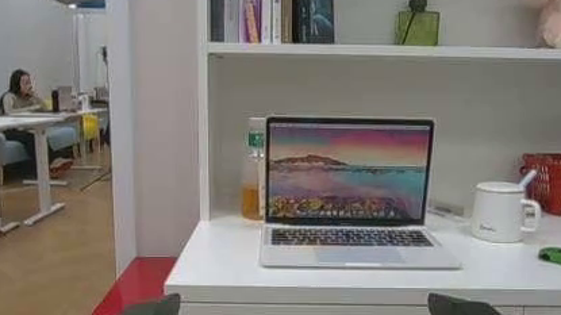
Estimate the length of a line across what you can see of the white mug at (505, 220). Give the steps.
Actual span ≈ 10.6 cm
Edges: (502, 243), (511, 183)
Span in the image = √((511 − 502)² + (243 − 183)²) = 61 px
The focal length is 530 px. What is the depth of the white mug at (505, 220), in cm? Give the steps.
Depth = focal length × actual span / span in the image = 530 × 10.6 / 61 = 92.1 cm
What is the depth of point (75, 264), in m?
3.005
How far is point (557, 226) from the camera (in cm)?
105.2
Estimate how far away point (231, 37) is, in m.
1.058
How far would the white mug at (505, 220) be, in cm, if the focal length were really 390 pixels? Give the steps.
Depth = focal length × actual span / span in the image = 390 × 10.6 / 61 = 67.8 cm
